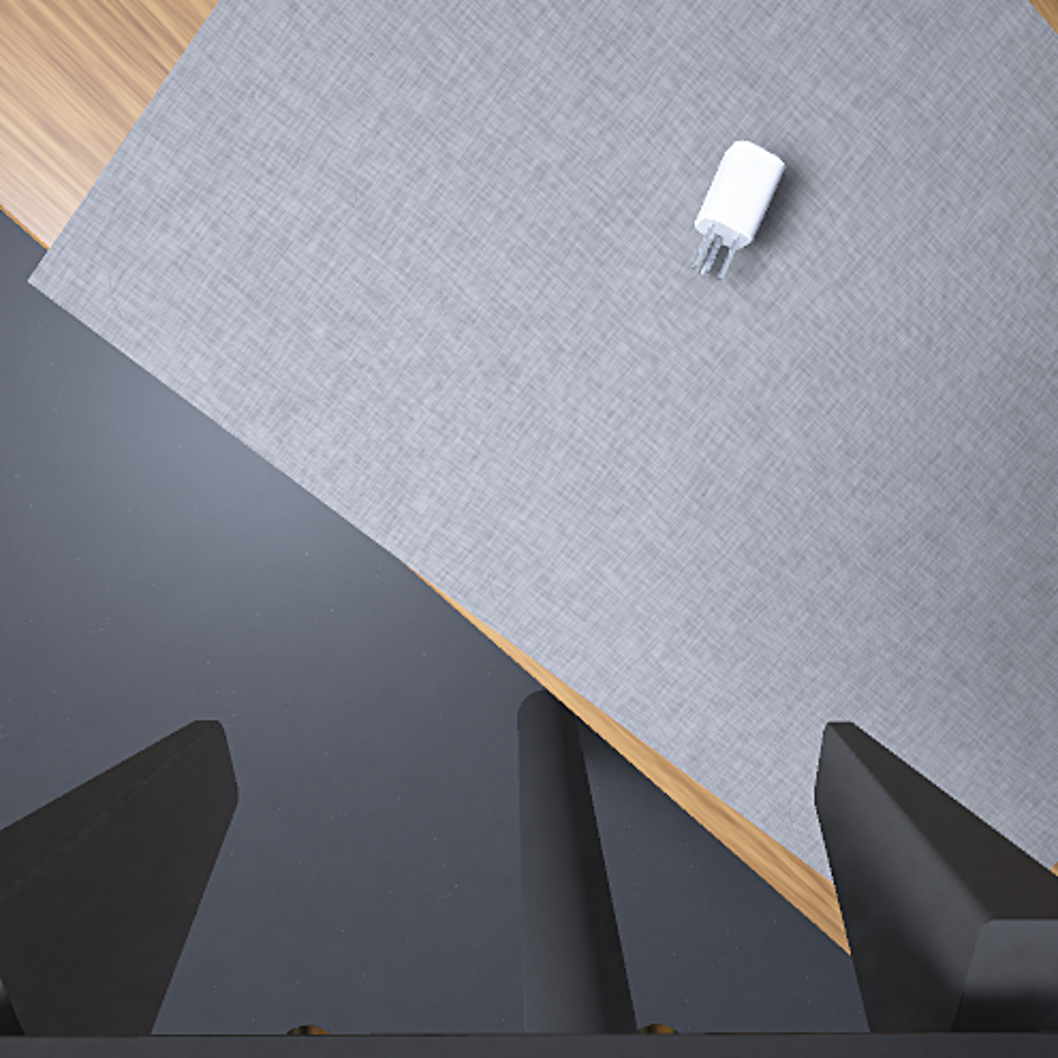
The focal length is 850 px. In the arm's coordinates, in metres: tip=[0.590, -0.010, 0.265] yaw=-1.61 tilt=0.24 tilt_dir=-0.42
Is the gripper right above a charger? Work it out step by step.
Charger: pixel (736, 201)
Going straight down, the gripper lands at: (515, 513)
Gap right in the image ~ 0.097 m
Gap up in the image ~ 0.137 m
Image right, in the arm's axes = (cos(yaw), sin(yaw)) = (cos(-1.61), sin(-1.61)) = (-0.039, -0.999)
Image up, in the arm's axes = (-sin(yaw), cos(yaw)) = (0.999, -0.039)
Move = gap right * image right + gap up * image up = 0.097 * (-0.039, -0.999) + 0.137 * (0.999, -0.039) = (0.133, -0.102) m
Goal = tip + move = (0.590, -0.010) + (0.133, -0.102) = (0.723, -0.112) m
Length of the move = sqrt(0.133**2 + (-0.102)**2) = 0.168 m
Lined up (within 0.02 m)? 0.168 >= 0.02, so no
